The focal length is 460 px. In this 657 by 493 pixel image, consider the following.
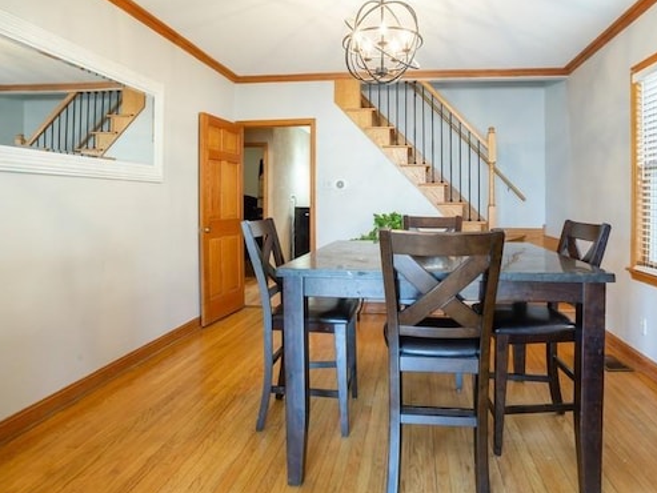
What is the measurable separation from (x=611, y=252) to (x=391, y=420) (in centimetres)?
282

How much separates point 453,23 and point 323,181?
2168 mm

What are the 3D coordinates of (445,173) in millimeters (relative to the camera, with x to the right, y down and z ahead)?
(1487, -919, 5717)

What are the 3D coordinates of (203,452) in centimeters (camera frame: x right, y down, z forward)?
(-57, 95, 220)

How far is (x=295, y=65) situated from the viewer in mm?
4577

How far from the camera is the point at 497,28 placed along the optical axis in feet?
11.5

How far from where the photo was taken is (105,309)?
3121 mm

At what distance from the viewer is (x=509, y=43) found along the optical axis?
381 cm

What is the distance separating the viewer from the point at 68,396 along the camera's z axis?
9.15 feet

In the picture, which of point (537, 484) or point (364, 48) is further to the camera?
point (364, 48)

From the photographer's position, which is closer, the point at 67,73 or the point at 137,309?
the point at 67,73

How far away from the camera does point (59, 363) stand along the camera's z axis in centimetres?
273

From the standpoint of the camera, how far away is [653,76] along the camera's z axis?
9.48ft

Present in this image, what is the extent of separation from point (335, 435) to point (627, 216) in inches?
105

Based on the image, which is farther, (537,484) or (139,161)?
(139,161)

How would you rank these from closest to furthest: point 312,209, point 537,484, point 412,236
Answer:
point 412,236 → point 537,484 → point 312,209

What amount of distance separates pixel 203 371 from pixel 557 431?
2.24 meters

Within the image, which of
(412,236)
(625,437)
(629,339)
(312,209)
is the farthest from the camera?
(312,209)

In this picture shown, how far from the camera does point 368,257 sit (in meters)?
2.13

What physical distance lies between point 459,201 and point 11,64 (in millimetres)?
4336

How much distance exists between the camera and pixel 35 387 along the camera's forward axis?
2.57 metres

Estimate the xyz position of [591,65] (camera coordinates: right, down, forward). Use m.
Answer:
(2.33, -1.60, 3.91)

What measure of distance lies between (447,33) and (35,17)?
2782mm
